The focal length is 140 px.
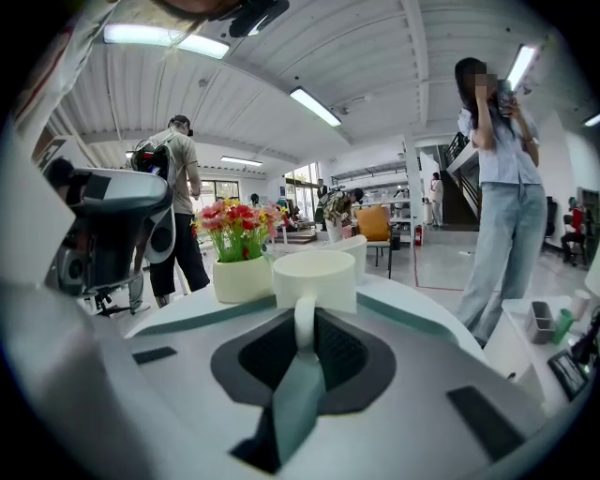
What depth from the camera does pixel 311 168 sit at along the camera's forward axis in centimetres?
562.1

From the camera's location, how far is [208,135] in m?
2.412

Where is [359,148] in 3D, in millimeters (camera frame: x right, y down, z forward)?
(1578, -2630, 3558)

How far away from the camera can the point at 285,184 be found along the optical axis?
552.7cm

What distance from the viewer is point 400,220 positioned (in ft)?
8.781

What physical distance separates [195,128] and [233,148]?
3.428 ft

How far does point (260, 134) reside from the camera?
2.879 m

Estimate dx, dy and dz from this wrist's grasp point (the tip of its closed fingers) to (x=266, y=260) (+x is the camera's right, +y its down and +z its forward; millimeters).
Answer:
(-66, -13, 157)

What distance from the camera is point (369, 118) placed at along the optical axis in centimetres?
244.3

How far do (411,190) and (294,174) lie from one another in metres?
4.243

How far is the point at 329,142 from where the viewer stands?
3602 mm

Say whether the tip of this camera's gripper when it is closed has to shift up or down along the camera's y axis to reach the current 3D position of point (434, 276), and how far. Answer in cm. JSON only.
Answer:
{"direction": "down", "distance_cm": 41.5}

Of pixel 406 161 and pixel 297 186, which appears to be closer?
pixel 406 161

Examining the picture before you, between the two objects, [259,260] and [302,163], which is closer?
[259,260]

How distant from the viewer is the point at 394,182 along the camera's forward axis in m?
2.717

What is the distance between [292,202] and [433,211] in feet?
16.997

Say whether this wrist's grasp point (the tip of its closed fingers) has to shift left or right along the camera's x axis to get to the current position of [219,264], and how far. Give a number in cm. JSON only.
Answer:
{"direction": "left", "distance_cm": 14.6}

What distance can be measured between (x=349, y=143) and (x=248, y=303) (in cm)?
435.8

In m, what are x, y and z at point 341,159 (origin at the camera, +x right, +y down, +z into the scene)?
(1.732, -3.753, 6.082)

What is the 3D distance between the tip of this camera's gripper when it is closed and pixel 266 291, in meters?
0.162

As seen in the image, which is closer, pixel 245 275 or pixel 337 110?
pixel 245 275

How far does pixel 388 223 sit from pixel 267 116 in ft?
9.747

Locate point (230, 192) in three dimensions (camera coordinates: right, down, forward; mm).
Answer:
(-2872, -1795, 4944)

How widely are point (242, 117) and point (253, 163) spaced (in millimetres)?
1555

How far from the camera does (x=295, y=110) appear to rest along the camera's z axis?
2.177m

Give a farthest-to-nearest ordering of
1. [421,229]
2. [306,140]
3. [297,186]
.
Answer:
[297,186] → [306,140] → [421,229]

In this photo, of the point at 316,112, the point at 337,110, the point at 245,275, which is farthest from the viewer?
the point at 337,110
